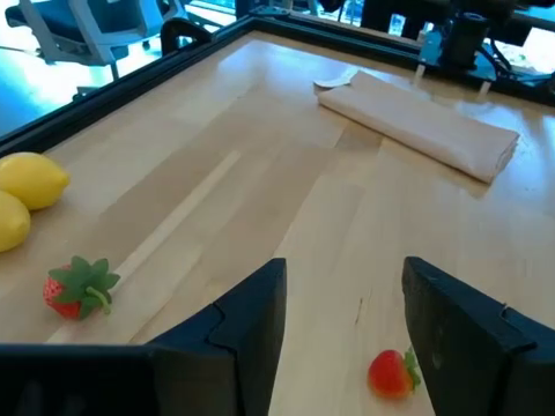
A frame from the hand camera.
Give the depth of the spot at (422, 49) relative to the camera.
63.5 cm
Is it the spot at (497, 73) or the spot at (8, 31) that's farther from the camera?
the spot at (8, 31)
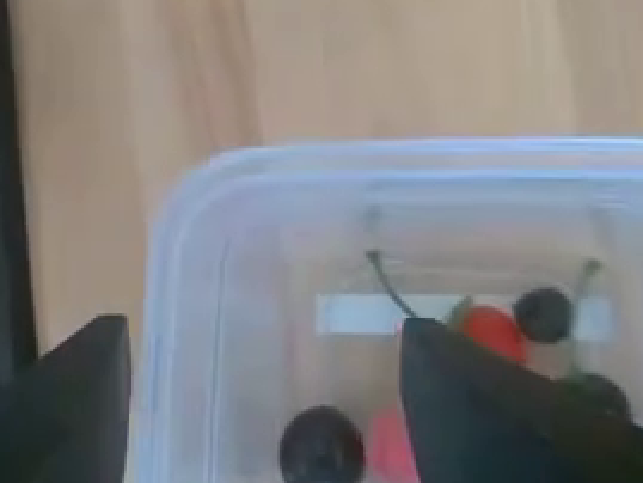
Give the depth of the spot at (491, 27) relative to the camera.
24.2 cm
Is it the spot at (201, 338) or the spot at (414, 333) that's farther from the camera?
the spot at (201, 338)
